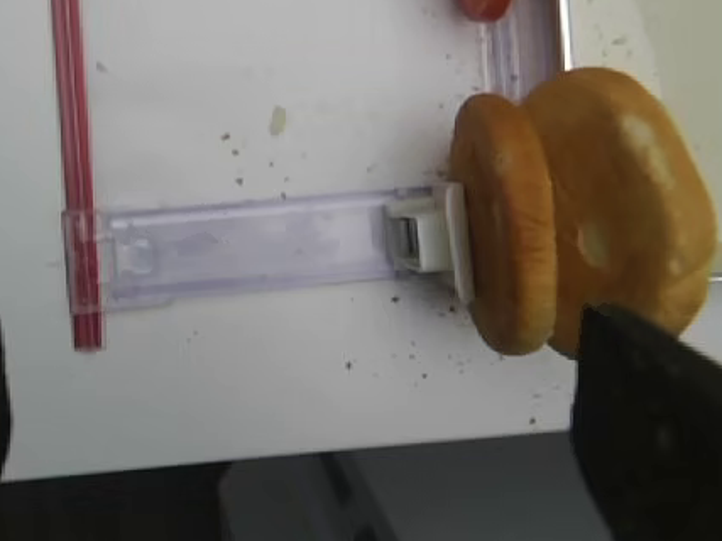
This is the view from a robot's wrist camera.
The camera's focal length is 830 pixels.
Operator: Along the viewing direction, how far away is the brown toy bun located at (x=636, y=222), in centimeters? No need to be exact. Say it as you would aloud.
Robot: twenty-four centimetres
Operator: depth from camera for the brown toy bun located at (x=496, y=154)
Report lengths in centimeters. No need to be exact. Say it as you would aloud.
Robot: twenty-four centimetres
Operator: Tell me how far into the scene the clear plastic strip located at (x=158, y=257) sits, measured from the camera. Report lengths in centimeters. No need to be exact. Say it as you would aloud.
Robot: thirty-two centimetres
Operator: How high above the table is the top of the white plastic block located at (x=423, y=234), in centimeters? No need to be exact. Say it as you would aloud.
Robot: six centimetres
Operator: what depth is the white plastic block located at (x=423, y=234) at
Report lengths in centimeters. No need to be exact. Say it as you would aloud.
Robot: twenty-eight centimetres
